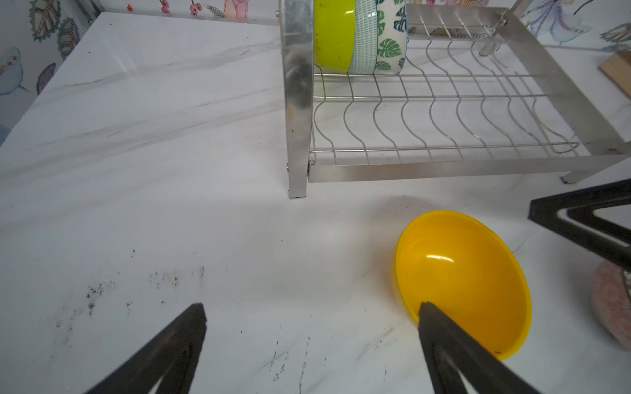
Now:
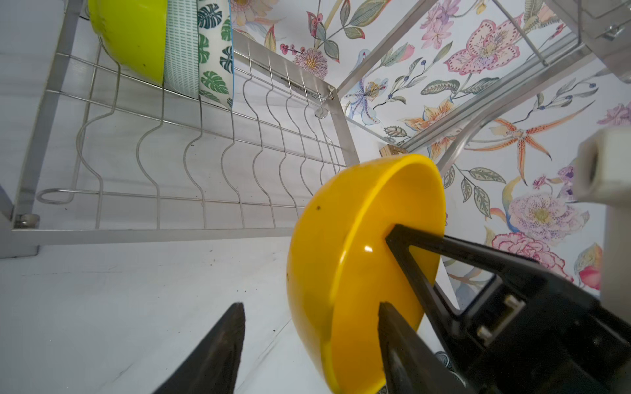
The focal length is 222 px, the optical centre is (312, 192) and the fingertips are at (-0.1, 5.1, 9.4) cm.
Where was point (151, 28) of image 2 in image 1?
[345, 24]
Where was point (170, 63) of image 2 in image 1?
[356, 47]
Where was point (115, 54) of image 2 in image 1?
[318, 60]
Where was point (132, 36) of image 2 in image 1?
[333, 38]
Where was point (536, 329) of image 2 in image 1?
out of view
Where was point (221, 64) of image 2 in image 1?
[395, 27]
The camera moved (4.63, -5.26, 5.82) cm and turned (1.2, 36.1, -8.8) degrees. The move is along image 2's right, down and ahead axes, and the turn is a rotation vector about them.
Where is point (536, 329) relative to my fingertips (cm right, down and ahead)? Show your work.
In image 1: out of view, so can't triangulate
Estimated depth ≈ 10.1 cm
Right of the camera ≈ 10.2 cm
Down from the camera ≈ 5.9 cm
Offset = (right, down, depth) − fingertips = (10.2, 5.9, 10.1) − (-0.1, 5.1, 9.4) = (10.3, 0.8, 0.7) cm
Between the fingers? no
